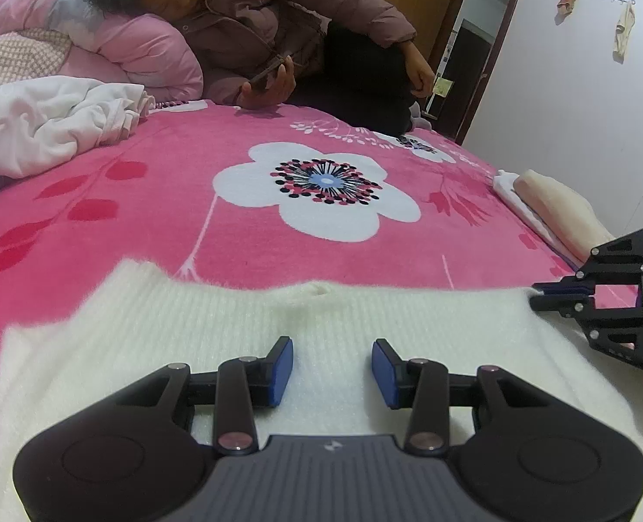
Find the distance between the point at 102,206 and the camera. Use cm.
23.3 cm
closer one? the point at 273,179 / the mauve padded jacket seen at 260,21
the point at 273,179
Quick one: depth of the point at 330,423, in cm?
12.3 cm
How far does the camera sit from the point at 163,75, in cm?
49.2 cm
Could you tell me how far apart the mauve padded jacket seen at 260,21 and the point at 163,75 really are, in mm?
238 mm
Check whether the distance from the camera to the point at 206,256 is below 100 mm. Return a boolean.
false
